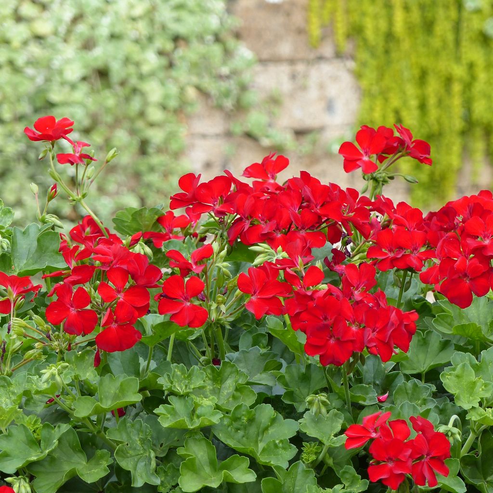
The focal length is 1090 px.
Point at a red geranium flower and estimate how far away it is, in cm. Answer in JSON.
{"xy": [428, 452], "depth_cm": 90.4}
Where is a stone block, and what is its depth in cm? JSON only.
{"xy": [310, 93], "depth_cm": 394.9}
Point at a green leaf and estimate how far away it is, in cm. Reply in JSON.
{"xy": [259, 434], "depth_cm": 98.7}
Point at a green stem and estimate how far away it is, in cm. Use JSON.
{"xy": [347, 391], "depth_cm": 100.7}
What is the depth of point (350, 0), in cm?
386.1
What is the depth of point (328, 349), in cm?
96.2
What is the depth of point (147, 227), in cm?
125.4
